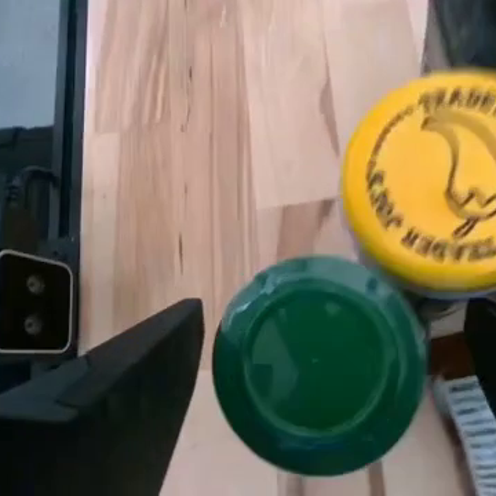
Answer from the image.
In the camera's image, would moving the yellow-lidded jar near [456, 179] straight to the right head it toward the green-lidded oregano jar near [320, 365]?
no

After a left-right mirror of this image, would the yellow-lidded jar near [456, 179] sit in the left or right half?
left

